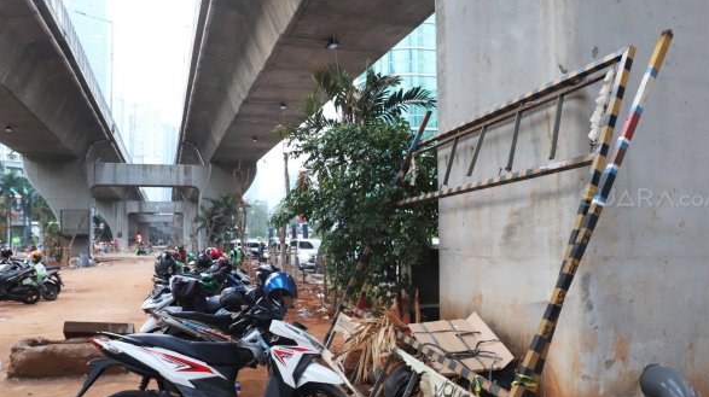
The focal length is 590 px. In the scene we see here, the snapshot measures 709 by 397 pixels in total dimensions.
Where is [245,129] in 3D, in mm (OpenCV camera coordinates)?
(-3755, -2379, 20383)

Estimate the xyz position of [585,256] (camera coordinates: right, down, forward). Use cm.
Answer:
(148, 37, 378)

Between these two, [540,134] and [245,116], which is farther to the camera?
[245,116]

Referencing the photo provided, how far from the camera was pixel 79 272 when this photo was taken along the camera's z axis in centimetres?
2532

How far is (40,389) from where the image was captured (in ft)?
18.7

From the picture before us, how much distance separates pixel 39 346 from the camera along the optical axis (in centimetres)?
620

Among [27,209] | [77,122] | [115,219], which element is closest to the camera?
[77,122]

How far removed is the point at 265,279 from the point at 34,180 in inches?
1088

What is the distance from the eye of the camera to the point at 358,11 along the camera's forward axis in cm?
980

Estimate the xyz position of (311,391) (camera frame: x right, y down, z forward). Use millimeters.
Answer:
(-293, 1304, 3988)

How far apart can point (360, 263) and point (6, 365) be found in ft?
14.1

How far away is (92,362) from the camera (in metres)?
3.77

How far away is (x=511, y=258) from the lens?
14.6 feet

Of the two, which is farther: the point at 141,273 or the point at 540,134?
the point at 141,273

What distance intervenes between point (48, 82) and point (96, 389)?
14353mm

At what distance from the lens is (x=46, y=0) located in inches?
470

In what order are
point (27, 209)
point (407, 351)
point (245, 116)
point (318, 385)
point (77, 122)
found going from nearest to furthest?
point (318, 385)
point (407, 351)
point (245, 116)
point (77, 122)
point (27, 209)

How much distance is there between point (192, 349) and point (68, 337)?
3995mm

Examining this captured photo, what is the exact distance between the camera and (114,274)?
23385mm

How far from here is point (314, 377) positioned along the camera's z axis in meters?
3.78

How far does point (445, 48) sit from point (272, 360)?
10.8 ft

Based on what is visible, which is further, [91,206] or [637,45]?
[91,206]

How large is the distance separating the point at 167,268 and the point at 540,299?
8.78 metres
